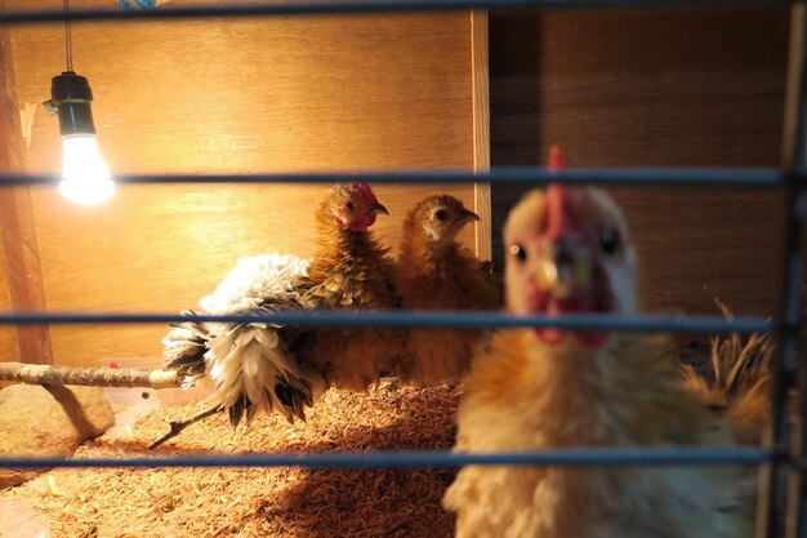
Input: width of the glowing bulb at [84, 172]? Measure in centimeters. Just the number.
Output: 5.1
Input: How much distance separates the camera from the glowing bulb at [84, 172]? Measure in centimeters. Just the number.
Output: 73.4
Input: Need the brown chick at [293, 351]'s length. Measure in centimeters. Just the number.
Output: 28.4
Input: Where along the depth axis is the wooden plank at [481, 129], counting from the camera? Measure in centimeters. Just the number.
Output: 82.2
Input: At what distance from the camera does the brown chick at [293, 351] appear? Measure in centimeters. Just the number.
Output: 71.5
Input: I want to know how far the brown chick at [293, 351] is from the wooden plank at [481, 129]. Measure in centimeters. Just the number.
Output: 35.6
